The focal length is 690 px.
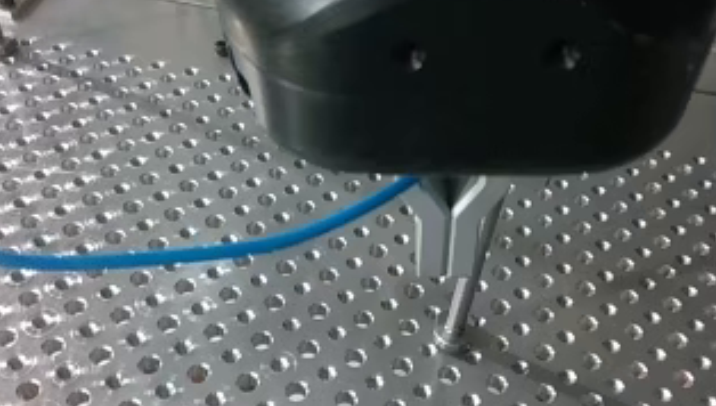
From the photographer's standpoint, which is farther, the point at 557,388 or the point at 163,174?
the point at 163,174

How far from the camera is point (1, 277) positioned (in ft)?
1.03

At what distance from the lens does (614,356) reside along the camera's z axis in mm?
301

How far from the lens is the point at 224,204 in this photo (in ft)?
1.15

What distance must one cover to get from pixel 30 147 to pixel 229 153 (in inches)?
3.92

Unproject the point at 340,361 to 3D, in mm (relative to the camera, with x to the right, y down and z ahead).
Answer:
(-7, 67, 293)

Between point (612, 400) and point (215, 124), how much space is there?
0.25 meters

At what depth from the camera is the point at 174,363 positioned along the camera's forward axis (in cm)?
28.8

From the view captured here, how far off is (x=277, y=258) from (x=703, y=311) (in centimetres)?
20.3

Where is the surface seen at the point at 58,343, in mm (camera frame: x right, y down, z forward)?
(-124, 58, 295)

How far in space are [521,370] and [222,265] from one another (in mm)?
143

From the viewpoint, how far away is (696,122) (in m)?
0.42

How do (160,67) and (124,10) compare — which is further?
(124,10)

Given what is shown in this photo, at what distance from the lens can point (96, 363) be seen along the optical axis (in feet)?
0.96

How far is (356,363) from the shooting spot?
30.0 cm

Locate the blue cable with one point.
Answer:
(188,254)

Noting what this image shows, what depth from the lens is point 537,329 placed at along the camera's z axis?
0.31 metres

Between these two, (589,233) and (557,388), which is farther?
(589,233)
